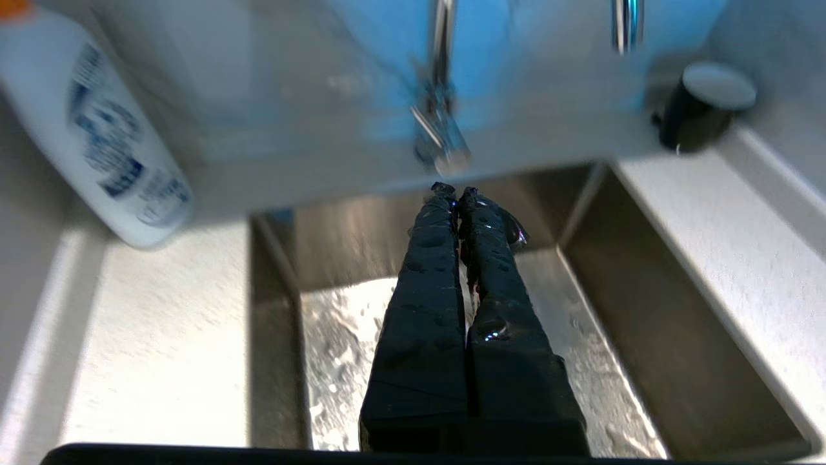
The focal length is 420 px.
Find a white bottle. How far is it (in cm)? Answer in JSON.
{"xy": [97, 129], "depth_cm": 37.7}
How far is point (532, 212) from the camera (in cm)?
64.5
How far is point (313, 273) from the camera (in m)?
0.63
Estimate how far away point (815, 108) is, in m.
0.48
